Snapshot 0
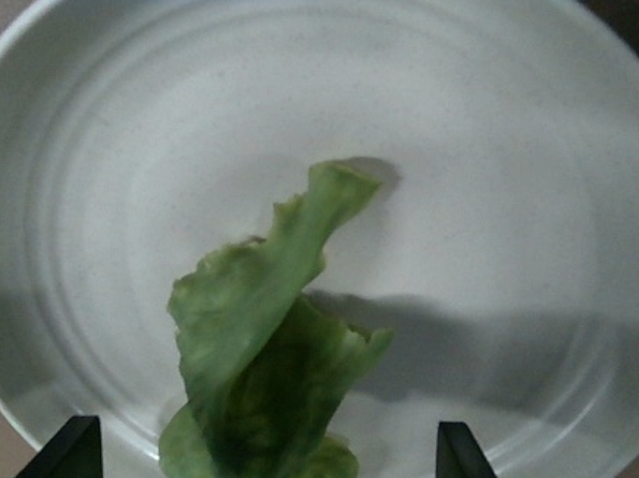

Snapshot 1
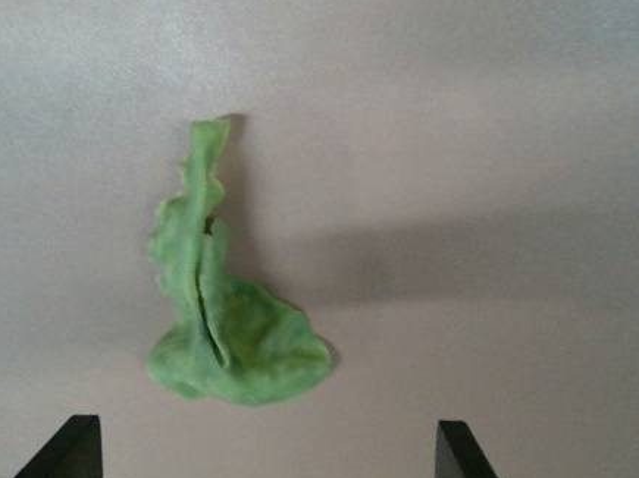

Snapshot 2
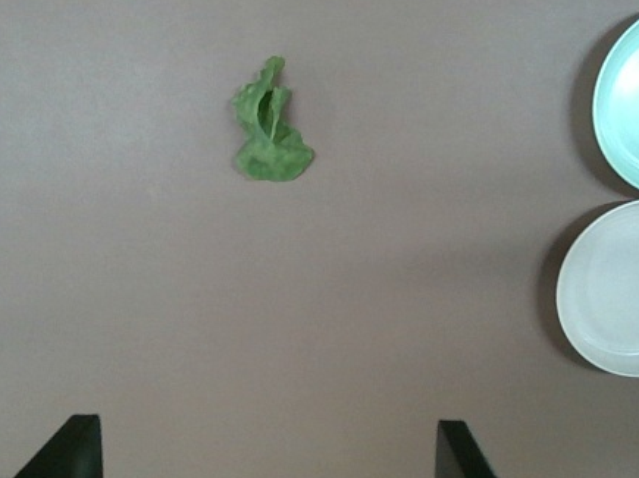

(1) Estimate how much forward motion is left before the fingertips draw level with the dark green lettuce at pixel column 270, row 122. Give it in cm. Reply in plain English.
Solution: 41.3 centimetres ahead.
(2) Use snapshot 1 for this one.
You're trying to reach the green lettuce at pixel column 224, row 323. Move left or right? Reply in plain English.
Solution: Pretty sure it's left.
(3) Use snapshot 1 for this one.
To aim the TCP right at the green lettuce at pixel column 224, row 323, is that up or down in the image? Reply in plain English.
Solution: That's a move up.
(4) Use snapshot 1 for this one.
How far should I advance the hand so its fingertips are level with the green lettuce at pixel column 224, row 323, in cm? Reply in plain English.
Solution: Close to 7.0 centimetres.
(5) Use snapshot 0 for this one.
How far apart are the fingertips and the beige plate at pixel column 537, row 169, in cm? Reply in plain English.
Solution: Approximately 10.6 centimetres.
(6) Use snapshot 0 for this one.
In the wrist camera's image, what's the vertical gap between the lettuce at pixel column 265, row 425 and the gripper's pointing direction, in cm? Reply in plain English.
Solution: Around 1.4 centimetres up, I think.
